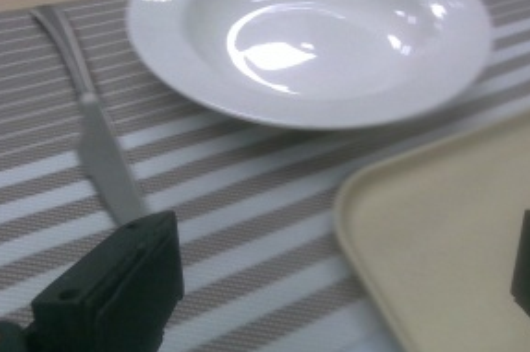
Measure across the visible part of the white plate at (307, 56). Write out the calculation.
Actual span: about 18.1 cm
Opposite edges: (141, 56), (486, 56)
Span in pixels = 486 - 141 = 345 px
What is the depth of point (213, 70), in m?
0.21
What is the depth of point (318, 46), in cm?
25.8
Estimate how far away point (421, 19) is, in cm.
25.7
